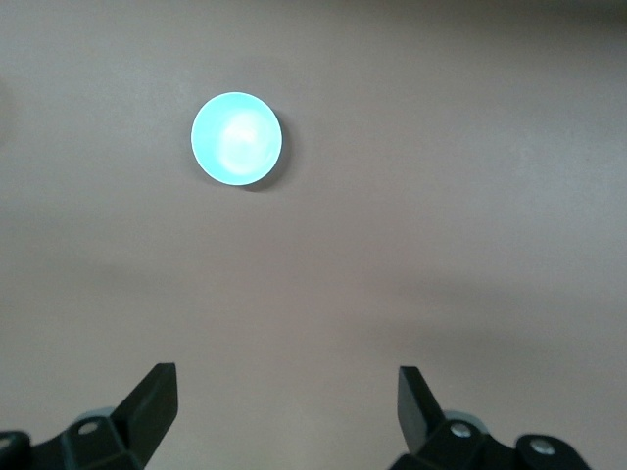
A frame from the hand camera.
Would a move to the left bring the gripper in line with the blue bowl located at column 236, row 129? Return a boolean. -> True
How far to go forward till I'm level with the blue bowl located at column 236, row 129 in centimeters? -> 39.1 cm.
To aim the TCP right at the blue bowl located at column 236, row 129, is that up or down in the image? -> Up.
